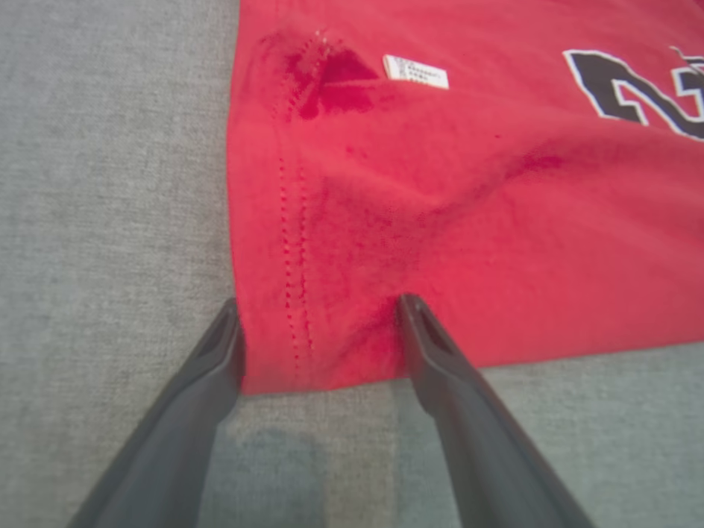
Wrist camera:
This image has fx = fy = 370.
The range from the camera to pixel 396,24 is 5.6 inches.
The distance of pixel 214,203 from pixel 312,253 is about 1.3 inches.
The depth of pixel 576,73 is 6.2 inches.
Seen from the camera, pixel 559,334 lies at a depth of 4.4 inches.
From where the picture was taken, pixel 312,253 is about 3.7 inches away.
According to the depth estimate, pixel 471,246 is 4.5 inches from the camera.
